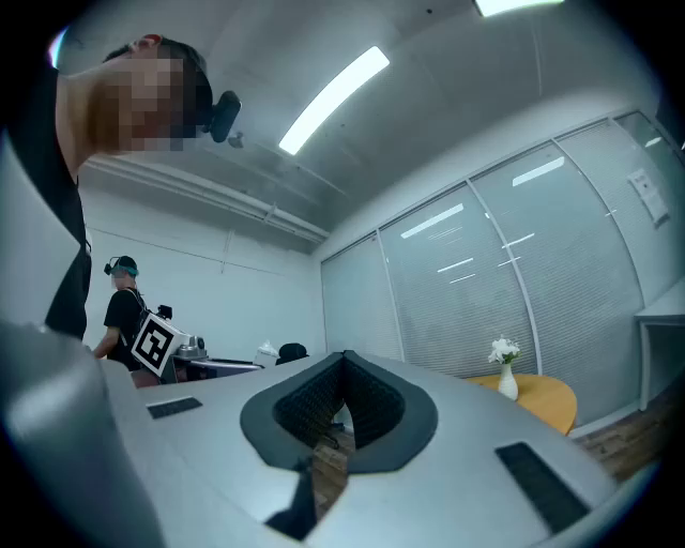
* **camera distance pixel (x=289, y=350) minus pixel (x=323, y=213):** -1.13 m
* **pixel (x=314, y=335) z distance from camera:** 2.21 m
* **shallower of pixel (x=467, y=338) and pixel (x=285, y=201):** pixel (x=467, y=338)
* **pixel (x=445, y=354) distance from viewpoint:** 1.12 m
